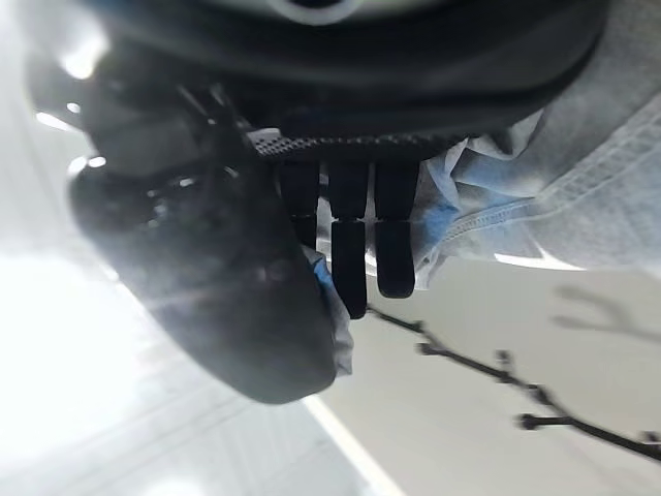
Q1. Okay, the surface at (310,370) versus the surface at (649,248): which one's closer to the camera? Use a full sentence.
A1. Between the surface at (310,370) and the surface at (649,248), the lens is nearest to the surface at (310,370).

Q2. Estimate how far the surface at (310,370) lies from the surface at (646,158) in the physical scene. Measure in meters. Use a full sentence.
A2. The distance of the surface at (646,158) from the surface at (310,370) is about 0.088 m.

Q3. How far does the camera sit from the surface at (646,158)? Measure in meters. Use a full sentence.
A3. As far as I can tell, the surface at (646,158) is 0.068 m from the camera.

Q4. how much deeper in the frame is the surface at (443,233) than the surface at (539,69)
Measure in meters. Use a full sentence.
A4. Seen from the camera, the surface at (443,233) lies further off than the surface at (539,69) by about 0.048 m.

